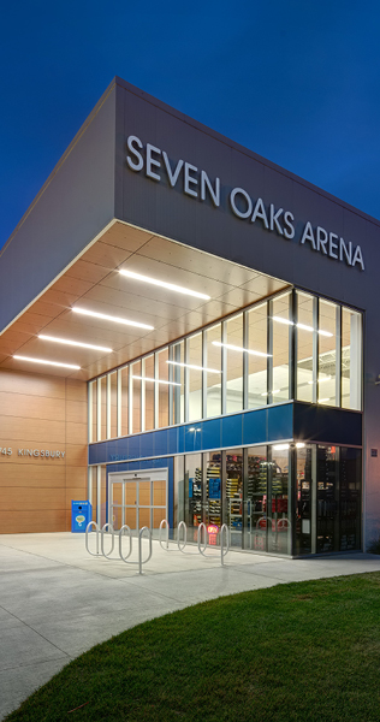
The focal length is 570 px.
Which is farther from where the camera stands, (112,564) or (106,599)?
(112,564)

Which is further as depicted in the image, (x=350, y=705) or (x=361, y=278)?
(x=361, y=278)

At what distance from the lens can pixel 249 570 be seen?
34.9 feet

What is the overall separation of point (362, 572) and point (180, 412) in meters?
8.00

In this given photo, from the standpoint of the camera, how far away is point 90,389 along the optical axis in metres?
24.2

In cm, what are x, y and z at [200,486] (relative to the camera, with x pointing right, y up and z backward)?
(29, -352, -1600)

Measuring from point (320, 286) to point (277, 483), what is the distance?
486 cm

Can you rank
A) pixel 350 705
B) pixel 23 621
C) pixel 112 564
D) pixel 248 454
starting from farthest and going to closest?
pixel 248 454 > pixel 112 564 > pixel 23 621 > pixel 350 705

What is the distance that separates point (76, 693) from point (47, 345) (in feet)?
50.7

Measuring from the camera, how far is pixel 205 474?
1581 centimetres

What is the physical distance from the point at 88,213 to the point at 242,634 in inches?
322

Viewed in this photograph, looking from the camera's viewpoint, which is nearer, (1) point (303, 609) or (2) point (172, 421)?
(1) point (303, 609)

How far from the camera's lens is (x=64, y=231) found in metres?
12.5

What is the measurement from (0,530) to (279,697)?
1876 cm

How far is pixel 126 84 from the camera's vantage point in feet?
34.9

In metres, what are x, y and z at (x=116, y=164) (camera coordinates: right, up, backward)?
(-1.33, 3.55, -10.31)

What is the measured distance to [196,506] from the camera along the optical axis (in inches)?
631

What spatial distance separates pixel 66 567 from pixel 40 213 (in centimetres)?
855

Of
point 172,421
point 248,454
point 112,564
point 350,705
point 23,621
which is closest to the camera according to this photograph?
point 350,705

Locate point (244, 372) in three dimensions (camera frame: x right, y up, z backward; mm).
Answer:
(1413, -295, -14758)

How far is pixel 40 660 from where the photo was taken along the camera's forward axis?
17.0 feet

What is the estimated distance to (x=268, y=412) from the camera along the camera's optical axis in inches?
535

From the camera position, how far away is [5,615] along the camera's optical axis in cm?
704
